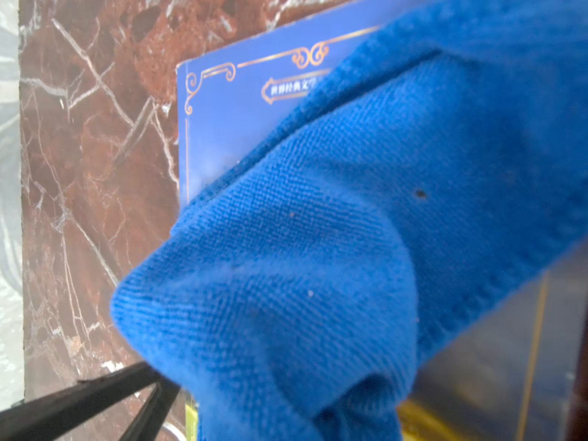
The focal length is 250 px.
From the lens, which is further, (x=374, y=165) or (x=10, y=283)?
(x=10, y=283)

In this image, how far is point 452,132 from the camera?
6.6 centimetres

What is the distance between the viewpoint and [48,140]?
0.217m

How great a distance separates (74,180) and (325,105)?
0.734 ft

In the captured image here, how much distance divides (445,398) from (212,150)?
4.98 inches

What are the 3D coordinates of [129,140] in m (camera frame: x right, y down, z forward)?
(-0.106, -0.048, 0.156)

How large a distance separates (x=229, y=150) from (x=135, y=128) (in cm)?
8.3

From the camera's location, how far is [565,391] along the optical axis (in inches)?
2.54

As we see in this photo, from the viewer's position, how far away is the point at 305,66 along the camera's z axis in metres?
0.091

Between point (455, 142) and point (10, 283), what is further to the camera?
point (10, 283)

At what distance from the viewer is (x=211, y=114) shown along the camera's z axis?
117 millimetres

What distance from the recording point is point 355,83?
0.077 meters

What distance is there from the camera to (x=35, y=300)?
0.889 ft

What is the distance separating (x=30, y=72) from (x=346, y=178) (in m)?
0.321

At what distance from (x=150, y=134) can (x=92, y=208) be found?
92mm

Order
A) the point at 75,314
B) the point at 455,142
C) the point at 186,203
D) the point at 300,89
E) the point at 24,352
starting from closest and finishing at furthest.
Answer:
the point at 455,142
the point at 300,89
the point at 186,203
the point at 75,314
the point at 24,352

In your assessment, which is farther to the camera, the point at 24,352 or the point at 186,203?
the point at 24,352

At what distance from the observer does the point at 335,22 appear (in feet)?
0.281

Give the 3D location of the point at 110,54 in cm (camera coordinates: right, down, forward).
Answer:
(-12.0, -10.0, 15.8)

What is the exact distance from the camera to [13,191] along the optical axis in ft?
0.934

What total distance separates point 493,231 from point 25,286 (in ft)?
1.425

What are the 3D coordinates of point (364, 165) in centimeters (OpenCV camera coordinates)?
(2.1, -1.5, 7.3)

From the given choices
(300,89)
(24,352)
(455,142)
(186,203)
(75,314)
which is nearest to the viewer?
(455,142)
